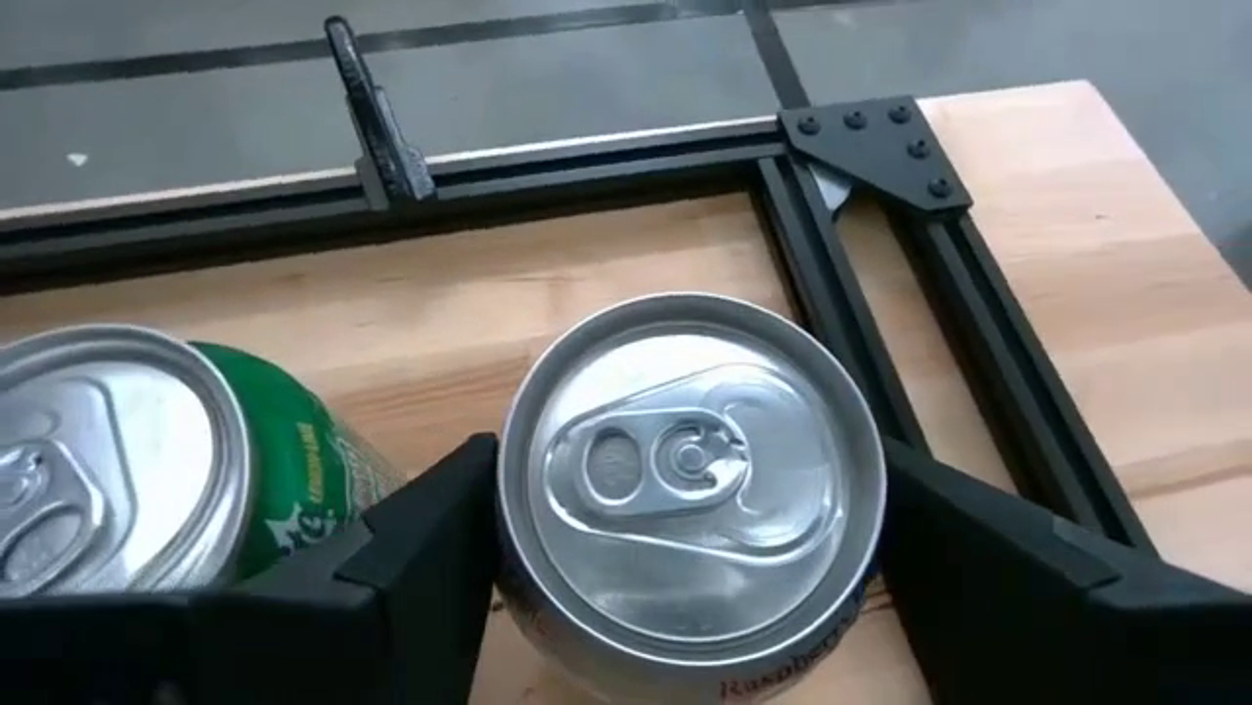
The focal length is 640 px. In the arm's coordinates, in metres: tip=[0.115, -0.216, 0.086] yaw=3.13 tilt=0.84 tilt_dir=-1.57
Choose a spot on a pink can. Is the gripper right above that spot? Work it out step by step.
Pink can: pixel (683, 470)
Where the gripper would land: (699, 459)
Error right in the image ≈ -0.004 m
Error up in the image ≈ -0.008 m
Image right, in the arm's axes = (cos(yaw), sin(yaw)) = (cos(3.13), sin(3.13)) = (-1.000, 0.012)
Image up, in the arm's axes = (-sin(yaw), cos(yaw)) = (-0.012, -1.000)
Move = error right * image right + error up * image up = -0.004 * (-1.000, 0.012) + (-0.008) * (-0.012, -1.000) = (0.004, 0.008) m
Target = tip + move = (0.115, -0.216) + (0.004, 0.008) = (0.119, -0.208) m
Length of the move = sqrt(0.004^2 + 0.008^2) = 0.009 m
Lined up (within 0.02 m)? 0.009 < 0.02, so yes
